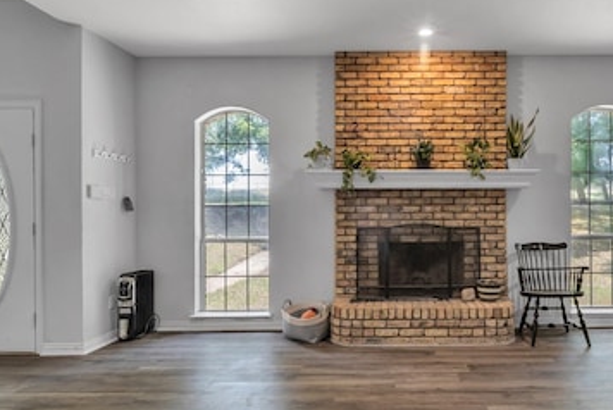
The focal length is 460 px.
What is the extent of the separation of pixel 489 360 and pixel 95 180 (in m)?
3.47

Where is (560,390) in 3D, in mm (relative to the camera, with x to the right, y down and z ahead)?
(1569, 1149, 2568)

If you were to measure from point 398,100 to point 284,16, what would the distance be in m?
1.29

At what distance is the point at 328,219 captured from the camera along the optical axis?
437 centimetres

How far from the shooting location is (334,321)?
155 inches

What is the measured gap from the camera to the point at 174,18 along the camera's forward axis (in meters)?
3.65

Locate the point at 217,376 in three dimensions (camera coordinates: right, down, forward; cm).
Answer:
(-55, 116, 328)

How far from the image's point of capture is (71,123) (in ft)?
13.3

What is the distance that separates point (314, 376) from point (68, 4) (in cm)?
308

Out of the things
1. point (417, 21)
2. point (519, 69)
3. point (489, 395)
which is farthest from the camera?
point (519, 69)

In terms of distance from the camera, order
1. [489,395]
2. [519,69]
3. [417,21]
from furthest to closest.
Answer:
[519,69] > [417,21] > [489,395]

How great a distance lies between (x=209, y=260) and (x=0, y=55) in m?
2.30

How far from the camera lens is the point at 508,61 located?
13.2 feet

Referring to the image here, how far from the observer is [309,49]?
4.17 meters

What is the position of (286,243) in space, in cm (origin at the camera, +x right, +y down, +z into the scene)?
(-14, 37, 445)

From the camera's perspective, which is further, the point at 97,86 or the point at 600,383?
the point at 97,86

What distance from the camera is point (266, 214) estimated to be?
182 inches

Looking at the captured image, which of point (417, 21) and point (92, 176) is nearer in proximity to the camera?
point (417, 21)

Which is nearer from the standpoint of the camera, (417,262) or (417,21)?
(417,21)

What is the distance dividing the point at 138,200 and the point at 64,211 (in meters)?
0.75

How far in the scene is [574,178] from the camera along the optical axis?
13.0 ft

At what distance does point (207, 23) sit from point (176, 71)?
1.07 meters

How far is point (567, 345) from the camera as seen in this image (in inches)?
134
